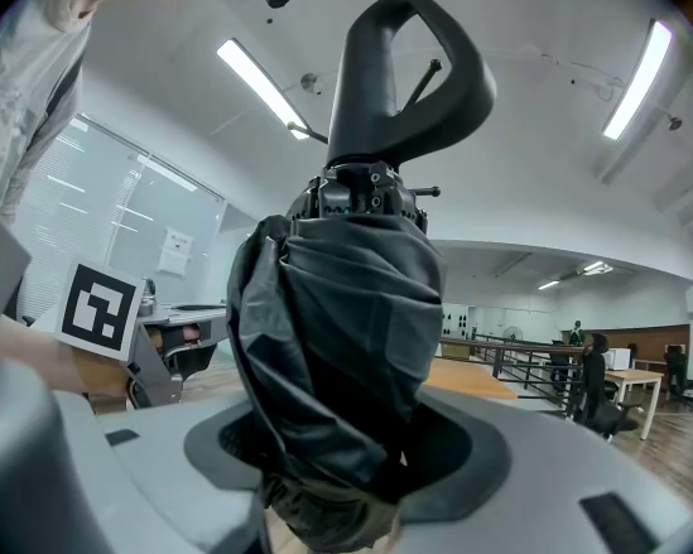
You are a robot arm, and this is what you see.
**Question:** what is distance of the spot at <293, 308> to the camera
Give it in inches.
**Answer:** About 3 in.

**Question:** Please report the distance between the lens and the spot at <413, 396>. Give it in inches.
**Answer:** Roughly 3 in.

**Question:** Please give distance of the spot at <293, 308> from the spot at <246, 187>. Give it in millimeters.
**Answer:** They're about 3275 mm apart.

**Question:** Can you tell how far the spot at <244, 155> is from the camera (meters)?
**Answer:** The camera is 2.27 m from the spot at <244, 155>.

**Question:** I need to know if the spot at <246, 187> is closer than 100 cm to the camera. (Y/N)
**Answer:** N

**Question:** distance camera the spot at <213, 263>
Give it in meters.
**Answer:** The depth is 2.52 m.

